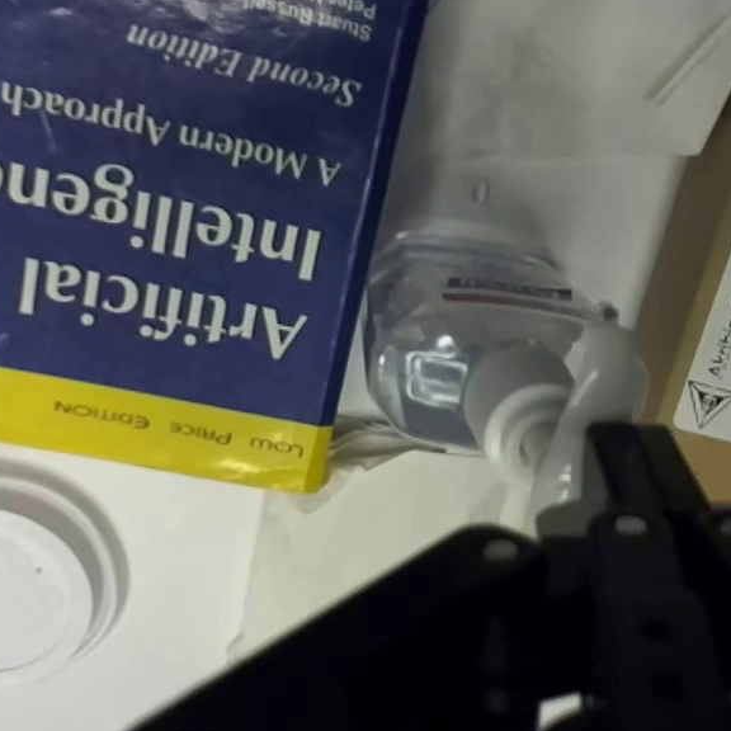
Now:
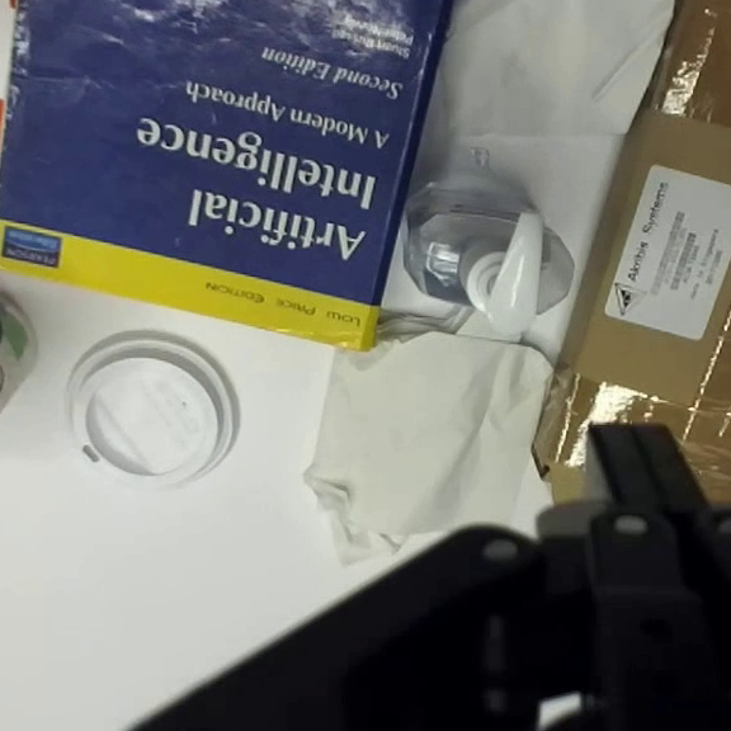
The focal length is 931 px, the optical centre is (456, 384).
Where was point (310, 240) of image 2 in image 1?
[219, 331]
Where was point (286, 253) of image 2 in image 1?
[181, 352]
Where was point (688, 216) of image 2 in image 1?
out of view
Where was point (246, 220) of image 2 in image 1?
[115, 303]
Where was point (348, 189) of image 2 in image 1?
[278, 251]
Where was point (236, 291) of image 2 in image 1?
[104, 413]
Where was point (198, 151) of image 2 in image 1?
[28, 196]
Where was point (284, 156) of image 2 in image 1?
[173, 201]
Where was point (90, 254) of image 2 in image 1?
out of view
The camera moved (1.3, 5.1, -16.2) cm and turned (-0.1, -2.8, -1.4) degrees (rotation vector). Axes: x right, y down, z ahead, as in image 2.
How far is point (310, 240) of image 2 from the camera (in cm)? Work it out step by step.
Match in image 1: (219, 331)
Lens distortion: small
Without the rotation = (219, 331) rotated by (0.1, 2.8, 1.4) degrees = (268, 325)
Disparity in y = 325 - 240 = 85 px
Pixels from centre = 325 - 384 = -59 px
Depth = (focal length * move down - pixels from centre * move ahead) / disparity = (931 * 5.1 - (-59) * (-16.2)) / 85 = (4748.1 - 955.8) / 85 = 3792.3 / 85 = 44.6 cm
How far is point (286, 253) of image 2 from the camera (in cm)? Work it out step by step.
Match in image 1: (181, 352)
Lens distortion: small
Without the rotation = (181, 352) rotated by (0.1, 2.8, 1.4) degrees = (231, 345)
Disparity in y = 345 - 253 = 92 px
Pixels from centre = 345 - 384 = -39 px
Depth = (focal length * move down - pixels from centre * move ahead) / disparity = (931 * 5.1 - (-39) * (-16.2)) / 92 = (4748.1 - 631.8) / 92 = 4116.3 / 92 = 44.7 cm
